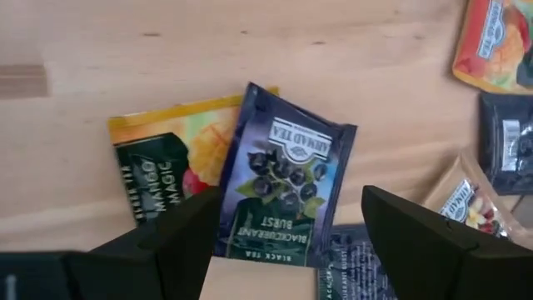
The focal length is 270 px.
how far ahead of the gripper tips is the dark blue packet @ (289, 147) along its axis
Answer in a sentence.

Looking down the gripper's axis, the fingertips are behind the dark blue packet @ (289, 147) by 0.026 meters.

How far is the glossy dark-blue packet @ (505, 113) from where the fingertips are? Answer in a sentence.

The gap from the gripper tips to the glossy dark-blue packet @ (505, 113) is around 0.160 meters.

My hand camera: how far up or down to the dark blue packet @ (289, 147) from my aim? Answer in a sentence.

Relative to where the jaws point in the wrist view, the dark blue packet @ (289, 147) is 0.013 meters up.

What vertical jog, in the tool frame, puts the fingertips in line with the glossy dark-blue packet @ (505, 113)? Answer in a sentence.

The gripper's vertical error to the glossy dark-blue packet @ (505, 113), expressed in its own frame, is 0.020 meters up.

